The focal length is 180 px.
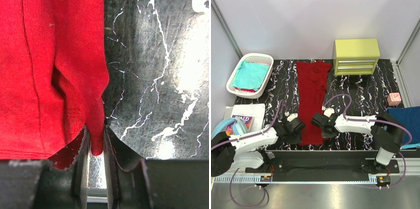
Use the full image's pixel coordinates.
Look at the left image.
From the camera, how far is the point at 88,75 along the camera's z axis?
0.399 feet

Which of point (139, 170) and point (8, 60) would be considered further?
point (8, 60)

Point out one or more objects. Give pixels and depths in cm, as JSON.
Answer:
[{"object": "dark red t-shirt", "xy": [6, 63], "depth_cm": 11.7}]

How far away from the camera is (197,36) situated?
0.118 meters

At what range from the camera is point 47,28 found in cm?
10.7

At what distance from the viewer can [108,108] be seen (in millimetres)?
144

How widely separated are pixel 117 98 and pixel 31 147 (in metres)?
0.085

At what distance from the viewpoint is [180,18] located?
113mm

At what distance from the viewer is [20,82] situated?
0.406 ft

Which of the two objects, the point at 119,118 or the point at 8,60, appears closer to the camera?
the point at 8,60

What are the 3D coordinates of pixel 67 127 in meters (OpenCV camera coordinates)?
(-0.030, 0.018, 0.143)

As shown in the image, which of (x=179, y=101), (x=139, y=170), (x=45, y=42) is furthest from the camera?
(x=179, y=101)

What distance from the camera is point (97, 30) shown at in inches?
4.39

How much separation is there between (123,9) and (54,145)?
115 mm

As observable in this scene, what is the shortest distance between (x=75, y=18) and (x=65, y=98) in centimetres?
5.5

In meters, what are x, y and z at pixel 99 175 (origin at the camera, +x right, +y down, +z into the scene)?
(-0.005, 0.072, 0.180)

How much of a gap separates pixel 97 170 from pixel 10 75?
0.118 metres

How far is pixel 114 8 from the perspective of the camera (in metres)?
0.111
